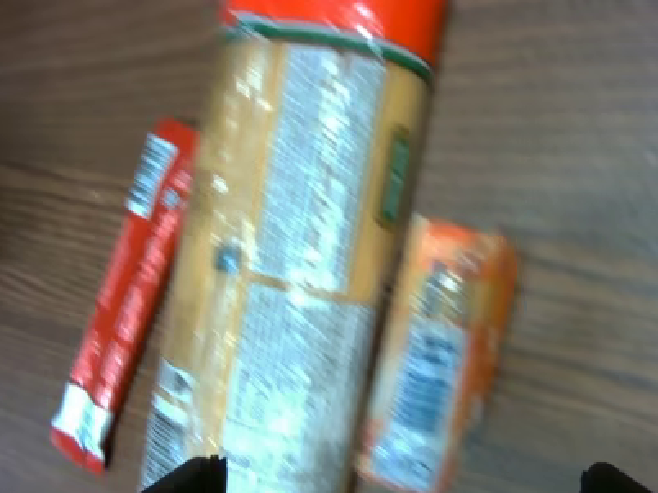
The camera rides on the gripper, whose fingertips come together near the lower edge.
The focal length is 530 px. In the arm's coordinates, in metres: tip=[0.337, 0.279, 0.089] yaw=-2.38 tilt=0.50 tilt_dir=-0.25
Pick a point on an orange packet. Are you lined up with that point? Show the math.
Orange packet: at (459, 272)
Spot straight below the gripper: (451, 426)
Error right in the picture ≈ 0.002 m
Error up in the picture ≈ 0.040 m
Picture right, in the arm's axes = (cos(yaw), sin(yaw)) = (cos(-2.38), sin(-2.38)) = (-0.724, -0.690)
Picture up, in the arm's axes = (-sin(yaw), cos(yaw)) = (0.690, -0.724)
Move = error right · picture right + error up · picture up = 0.002 · (-0.724, -0.690) + 0.040 · (0.690, -0.724) = (0.026, -0.030) m
Target = tip + move = (0.337, 0.279) + (0.026, -0.030) = (0.363, 0.249) m
Distance to move = √(0.026² + (-0.030)²) = 0.040 m
Lined up (within 0.02 m)? 0.040 ≥ 0.02, so no
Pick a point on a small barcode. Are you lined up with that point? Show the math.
Small barcode: at (159, 149)
Spot straight below the gripper: (451, 426)
Error right in the picture ≈ -0.134 m
Error up in the picture ≈ 0.092 m
Picture right, in the arm's axes = (cos(yaw), sin(yaw)) = (cos(-2.38), sin(-2.38)) = (-0.724, -0.690)
Picture up, in the arm's axes = (-sin(yaw), cos(yaw)) = (0.690, -0.724)
Move = error right · picture right + error up · picture up = -0.134 · (-0.724, -0.690) + 0.092 · (0.690, -0.724) = (0.160, 0.026) m
Target = tip + move = (0.337, 0.279) + (0.160, 0.026) = (0.497, 0.305) m
Distance to move = √(0.160² + 0.026²) = 0.162 m
Lined up (within 0.02 m)? 0.162 ≥ 0.02, so no
